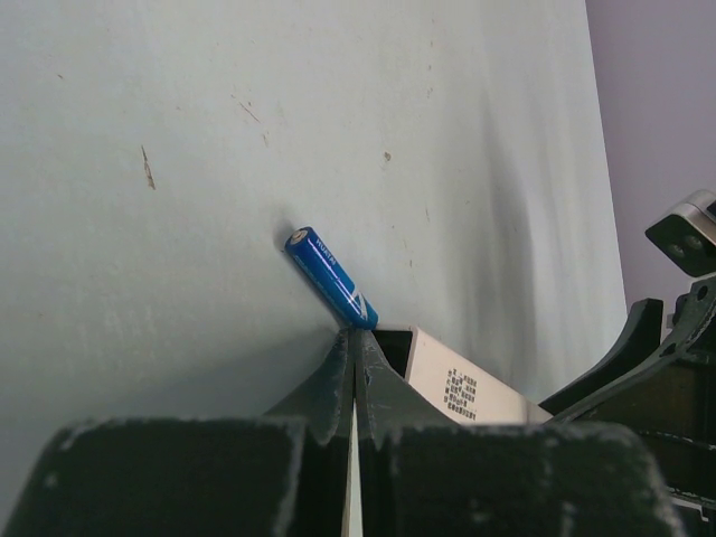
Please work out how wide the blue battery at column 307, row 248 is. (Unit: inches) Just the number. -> 0.4
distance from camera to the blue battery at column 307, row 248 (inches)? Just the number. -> 5.4
